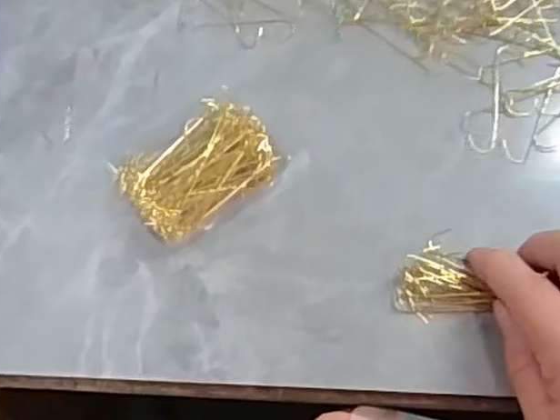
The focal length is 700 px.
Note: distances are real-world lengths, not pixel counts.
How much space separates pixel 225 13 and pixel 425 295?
7.44 inches

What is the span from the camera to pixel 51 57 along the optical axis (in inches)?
15.39

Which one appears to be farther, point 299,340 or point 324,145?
point 324,145

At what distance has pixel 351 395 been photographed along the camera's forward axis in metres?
0.32

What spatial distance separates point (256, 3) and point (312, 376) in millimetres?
204

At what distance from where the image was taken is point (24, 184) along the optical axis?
1.200ft

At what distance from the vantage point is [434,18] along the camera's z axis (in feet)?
1.22

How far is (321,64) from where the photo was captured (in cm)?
37.1

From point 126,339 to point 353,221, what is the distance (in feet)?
0.39

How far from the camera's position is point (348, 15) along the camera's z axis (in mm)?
380

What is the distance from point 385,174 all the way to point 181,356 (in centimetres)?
13.1

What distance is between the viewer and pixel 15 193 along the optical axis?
365 mm

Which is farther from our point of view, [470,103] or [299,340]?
[470,103]

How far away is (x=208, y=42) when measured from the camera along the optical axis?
383 millimetres

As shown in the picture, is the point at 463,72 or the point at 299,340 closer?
the point at 299,340

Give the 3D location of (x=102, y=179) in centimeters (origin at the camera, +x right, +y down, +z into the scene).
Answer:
(-9.0, -1.5, 36.0)

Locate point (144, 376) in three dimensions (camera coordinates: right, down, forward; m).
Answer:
(-0.061, 0.076, 0.323)

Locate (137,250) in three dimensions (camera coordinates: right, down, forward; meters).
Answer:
(-0.069, 0.020, 0.344)

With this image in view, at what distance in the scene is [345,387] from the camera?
12.27 inches

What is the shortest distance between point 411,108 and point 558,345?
5.82 inches
